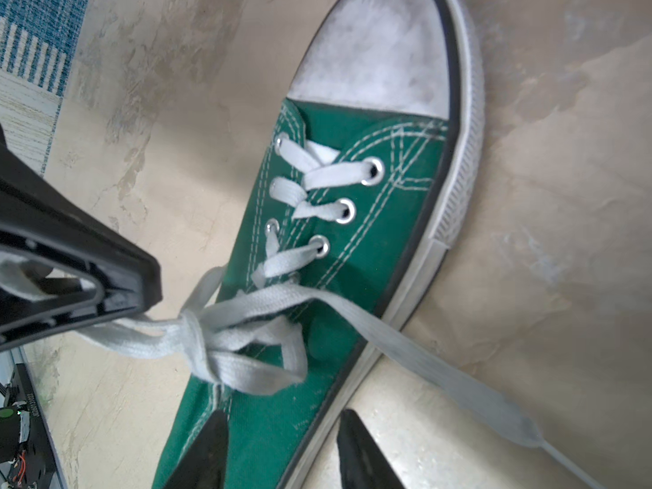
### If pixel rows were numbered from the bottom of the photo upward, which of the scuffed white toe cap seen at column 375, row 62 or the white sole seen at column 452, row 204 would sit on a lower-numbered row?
the white sole

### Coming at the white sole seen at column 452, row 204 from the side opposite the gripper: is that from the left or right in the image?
right

